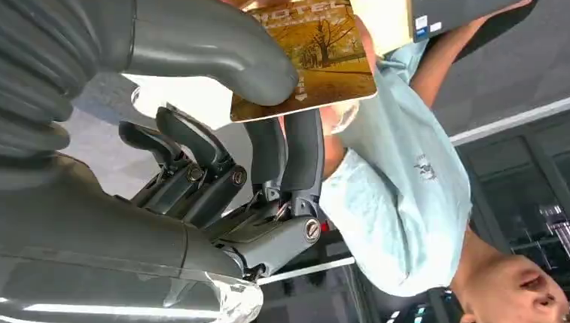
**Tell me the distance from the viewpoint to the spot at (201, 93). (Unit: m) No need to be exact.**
~0.57 meters

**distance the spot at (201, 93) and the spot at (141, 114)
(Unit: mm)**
~1280 millimeters

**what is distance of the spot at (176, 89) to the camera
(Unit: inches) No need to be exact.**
~21 inches

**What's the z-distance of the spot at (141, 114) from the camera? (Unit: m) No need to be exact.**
~1.69 meters

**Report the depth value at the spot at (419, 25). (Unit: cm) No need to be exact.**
~52 centimeters

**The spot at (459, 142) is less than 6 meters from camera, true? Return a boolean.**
true

